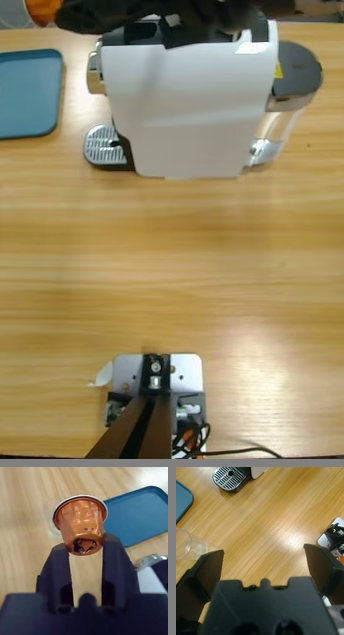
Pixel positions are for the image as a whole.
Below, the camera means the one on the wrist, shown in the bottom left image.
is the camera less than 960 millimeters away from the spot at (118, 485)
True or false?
True.
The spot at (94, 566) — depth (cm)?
Roughly 44.6 centimeters.
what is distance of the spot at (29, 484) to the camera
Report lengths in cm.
About 59.6 centimeters from the camera.
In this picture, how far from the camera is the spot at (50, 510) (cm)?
Estimated at 53.8 centimeters.
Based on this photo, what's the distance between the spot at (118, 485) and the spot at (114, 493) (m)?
I'd say 0.041 meters.
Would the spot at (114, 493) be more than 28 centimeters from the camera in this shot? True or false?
True.
